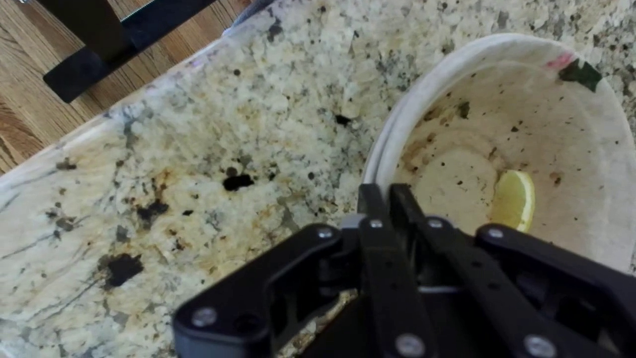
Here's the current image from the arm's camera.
- The lemon wedge at x=514, y=199 — depth?
A) 39.8 cm
B) 14.2 cm
C) 23.7 cm
- C) 23.7 cm
- I need to know which is nearer the camera, pixel x=270, y=262 or pixel x=582, y=16.
A) pixel x=270, y=262
B) pixel x=582, y=16
- A) pixel x=270, y=262
- From the viewpoint of this shot, is pixel x=522, y=38 under 40 cm away?
A) No
B) Yes
- B) Yes
- Of pixel x=338, y=103 and pixel x=144, y=67, which sits deeper in the scene?
A) pixel x=338, y=103
B) pixel x=144, y=67
- B) pixel x=144, y=67
